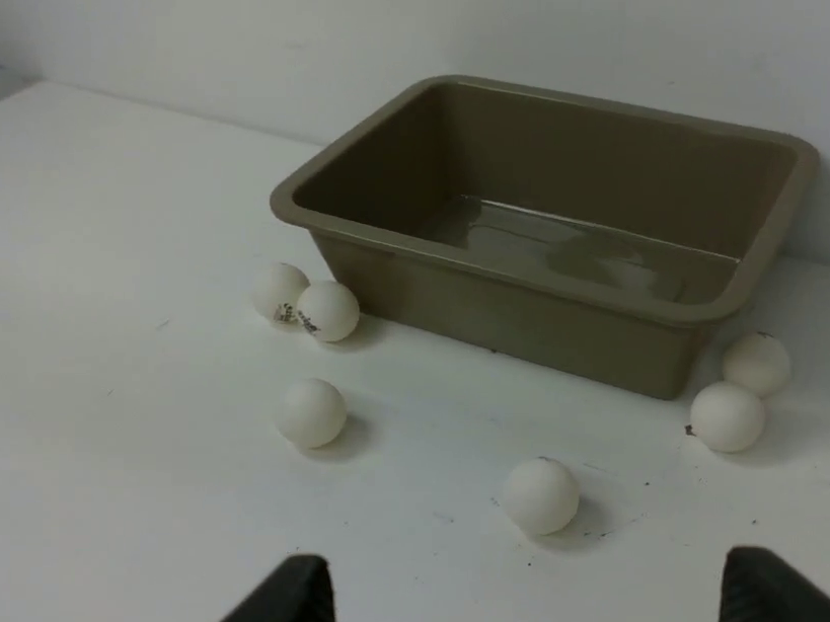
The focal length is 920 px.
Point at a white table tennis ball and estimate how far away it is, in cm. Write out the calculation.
Pixel: (541, 489)
Endpoints: (514, 469), (568, 523)
Apparent size = √((568 - 514)² + (523 - 469)²) = 76 px
True size ≈ 3.8 cm
Depth = focal length · true size / apparent size = 920 · 3.8 / 76 = 46.0 cm
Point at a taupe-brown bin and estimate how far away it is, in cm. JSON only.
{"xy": [549, 224], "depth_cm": 70.7}
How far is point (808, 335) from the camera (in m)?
0.600
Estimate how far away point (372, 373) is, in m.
0.584
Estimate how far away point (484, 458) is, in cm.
52.5
